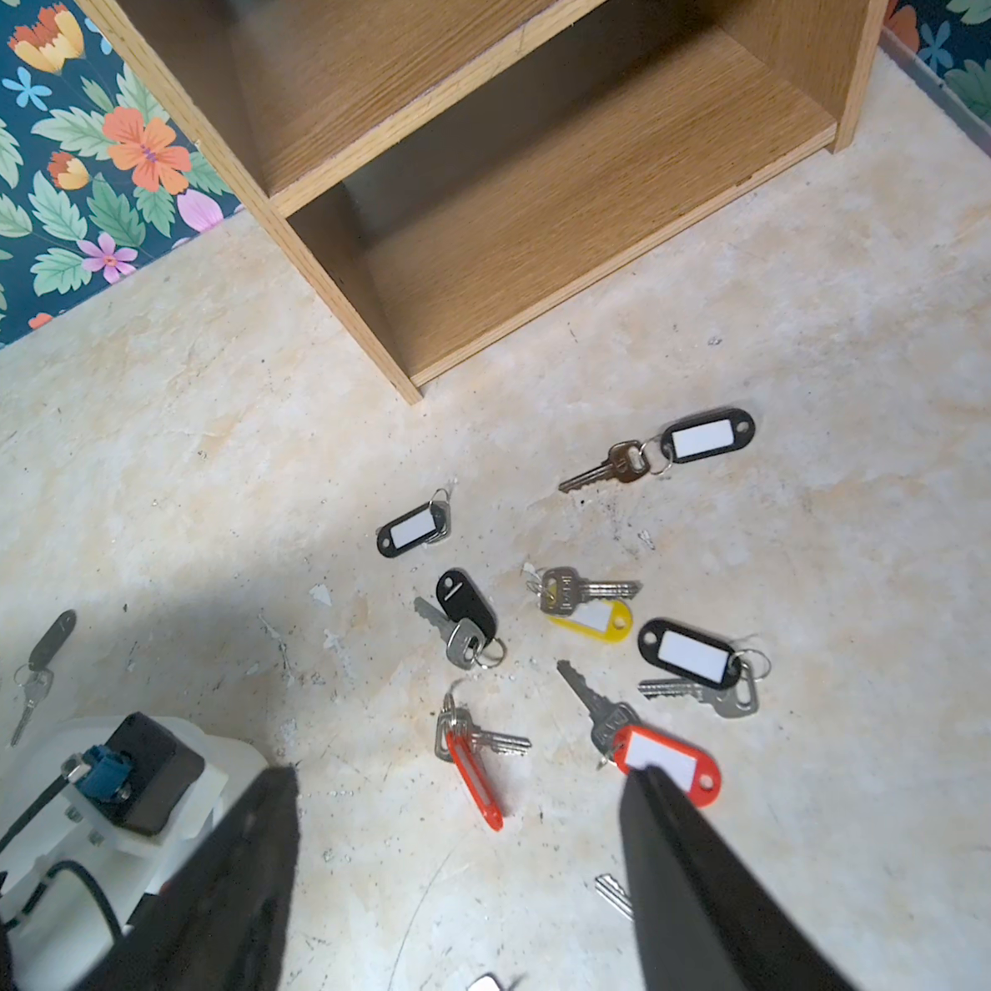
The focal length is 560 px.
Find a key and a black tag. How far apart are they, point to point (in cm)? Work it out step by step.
Key: at (626, 464), depth ≈ 32.6 cm
Black tag: at (459, 596), depth ≈ 33.3 cm
Offset in the image plane ≈ 12.1 cm
Depth offset = 33.3 − 32.6 = 0.7 cm
Distance = √(offset in the image plane² + depth offset²) = √(12.1² + 0.7²) = 12.1 cm
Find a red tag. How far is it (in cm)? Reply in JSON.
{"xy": [643, 749], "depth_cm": 26.9}
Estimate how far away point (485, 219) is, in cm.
42.4
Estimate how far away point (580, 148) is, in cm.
41.6
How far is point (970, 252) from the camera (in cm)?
30.2
